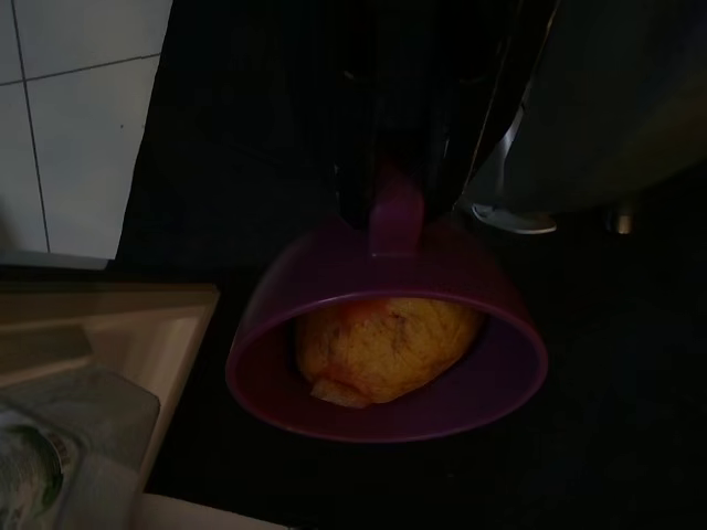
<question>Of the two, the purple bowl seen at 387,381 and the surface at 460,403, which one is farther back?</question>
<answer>surface at 460,403</answer>
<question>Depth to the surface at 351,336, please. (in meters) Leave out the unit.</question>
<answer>0.131</answer>
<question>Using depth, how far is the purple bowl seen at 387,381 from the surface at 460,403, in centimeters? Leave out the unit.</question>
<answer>3.9</answer>
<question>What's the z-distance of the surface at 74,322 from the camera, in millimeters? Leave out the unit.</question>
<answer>361</answer>
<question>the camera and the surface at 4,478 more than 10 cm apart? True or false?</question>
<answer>True</answer>
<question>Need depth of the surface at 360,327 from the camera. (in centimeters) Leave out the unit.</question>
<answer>12.9</answer>
